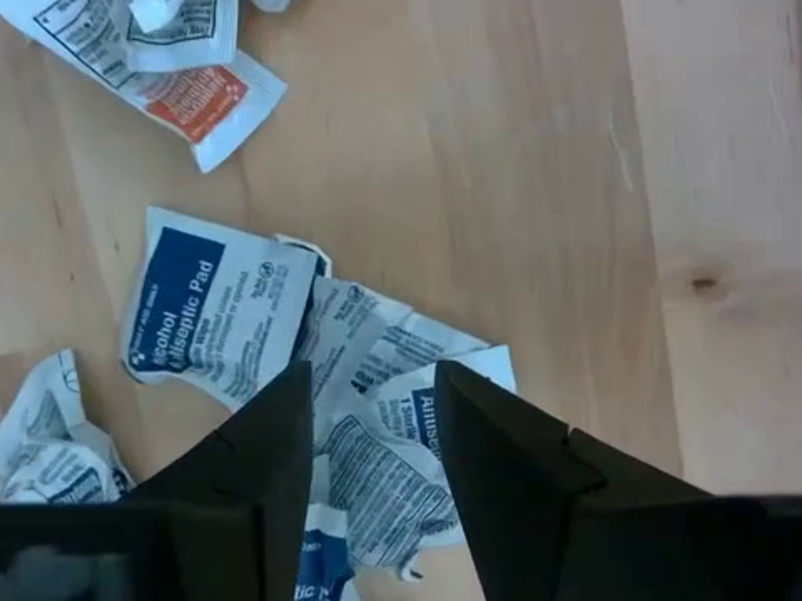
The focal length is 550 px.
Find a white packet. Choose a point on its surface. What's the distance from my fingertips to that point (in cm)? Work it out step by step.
Where the fingertips would meet: pixel (387, 387), depth ≈ 10.9 cm
White packet: pixel (224, 282), depth ≈ 12.9 cm
Forward = object depth − fingertip depth = 12.9 − 10.9 = 2.0 cm
Right of the fingertips ≈ -3.7 cm
Down from the fingertips ≈ -2.1 cm
Distance = √(forward² + right² + down²) = √(2.0² + (-3.7)² + (-2.1)²) = 4.7 cm
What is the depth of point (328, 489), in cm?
12.9
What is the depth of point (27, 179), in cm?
14.2
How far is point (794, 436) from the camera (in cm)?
12.1
